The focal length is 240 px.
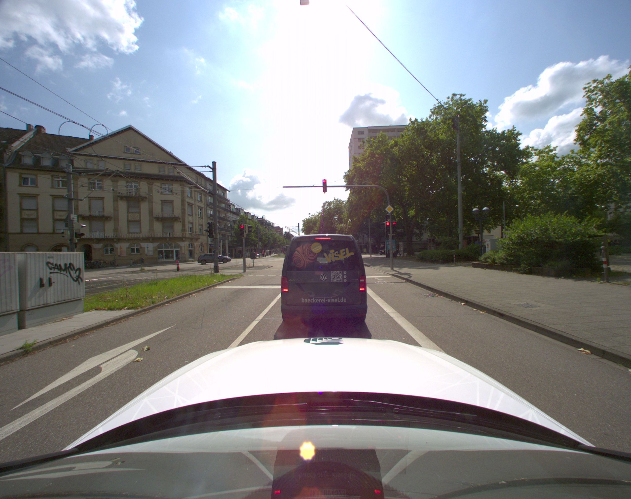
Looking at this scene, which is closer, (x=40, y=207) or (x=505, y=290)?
(x=505, y=290)

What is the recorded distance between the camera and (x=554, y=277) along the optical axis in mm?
8653

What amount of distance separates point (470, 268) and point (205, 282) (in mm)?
13329

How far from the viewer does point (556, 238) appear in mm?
9255

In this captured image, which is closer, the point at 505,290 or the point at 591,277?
the point at 505,290

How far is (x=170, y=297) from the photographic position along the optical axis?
23.0ft

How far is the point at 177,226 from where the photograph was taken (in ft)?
145

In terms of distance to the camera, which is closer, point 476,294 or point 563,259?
point 476,294

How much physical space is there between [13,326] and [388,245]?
2934cm

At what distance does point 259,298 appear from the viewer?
24.3ft

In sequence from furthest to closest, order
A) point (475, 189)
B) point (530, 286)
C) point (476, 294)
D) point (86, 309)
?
1. point (475, 189)
2. point (530, 286)
3. point (476, 294)
4. point (86, 309)

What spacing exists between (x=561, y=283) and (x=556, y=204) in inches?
1898

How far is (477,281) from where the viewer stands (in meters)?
8.83

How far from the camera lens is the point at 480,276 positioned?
9950 mm

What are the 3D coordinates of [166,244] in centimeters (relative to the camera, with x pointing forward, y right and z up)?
(4357, -2823, 56)

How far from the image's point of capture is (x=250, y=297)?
7526 mm

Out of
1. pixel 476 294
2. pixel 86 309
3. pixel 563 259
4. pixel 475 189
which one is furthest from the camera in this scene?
pixel 475 189

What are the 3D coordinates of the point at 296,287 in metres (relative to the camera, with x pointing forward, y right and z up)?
(4.34, -0.43, -0.72)

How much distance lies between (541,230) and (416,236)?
2702 inches

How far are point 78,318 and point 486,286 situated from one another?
11143 mm

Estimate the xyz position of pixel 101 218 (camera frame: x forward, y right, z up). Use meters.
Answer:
(39.58, -36.62, 4.92)

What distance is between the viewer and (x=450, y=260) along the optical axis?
17278 millimetres

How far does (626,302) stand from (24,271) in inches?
483
